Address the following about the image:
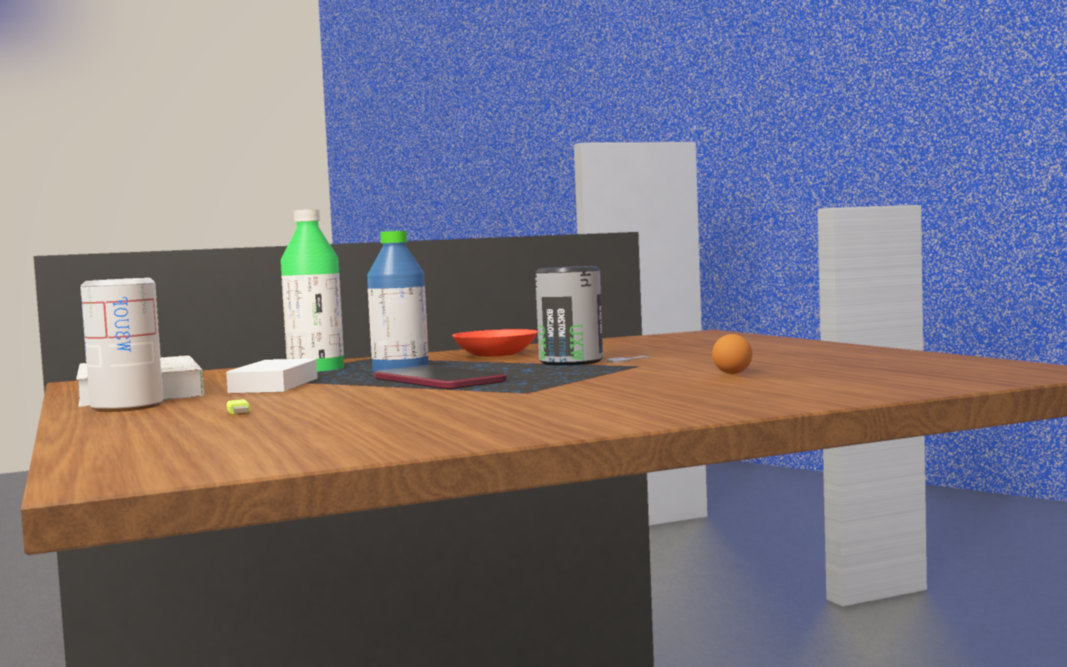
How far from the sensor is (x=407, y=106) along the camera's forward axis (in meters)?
5.992

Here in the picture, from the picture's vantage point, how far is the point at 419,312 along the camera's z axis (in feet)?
4.170

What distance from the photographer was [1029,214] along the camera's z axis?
3.796 metres

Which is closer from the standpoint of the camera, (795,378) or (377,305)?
(795,378)

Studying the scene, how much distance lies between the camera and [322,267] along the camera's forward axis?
1.307 m

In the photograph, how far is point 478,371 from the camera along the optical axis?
1.164 meters

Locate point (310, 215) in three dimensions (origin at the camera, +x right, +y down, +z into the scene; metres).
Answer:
(-0.264, -0.140, 1.316)

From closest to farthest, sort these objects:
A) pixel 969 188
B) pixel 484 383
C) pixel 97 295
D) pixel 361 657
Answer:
pixel 97 295 < pixel 484 383 < pixel 361 657 < pixel 969 188

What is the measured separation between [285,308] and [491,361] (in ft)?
0.830

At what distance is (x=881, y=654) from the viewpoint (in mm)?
2498

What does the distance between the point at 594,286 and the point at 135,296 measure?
0.495m

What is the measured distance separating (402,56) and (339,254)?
4.527 meters

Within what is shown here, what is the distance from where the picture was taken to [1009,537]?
3.390m

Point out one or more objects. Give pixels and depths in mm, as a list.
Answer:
- plug [238,407]: 975 mm
- can [569,315]: 1248 mm

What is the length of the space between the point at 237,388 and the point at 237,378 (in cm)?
1.0

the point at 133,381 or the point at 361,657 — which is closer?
the point at 133,381

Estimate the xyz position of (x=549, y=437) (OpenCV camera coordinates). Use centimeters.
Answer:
(1.2, 7.5, 79.8)

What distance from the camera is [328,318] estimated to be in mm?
1315
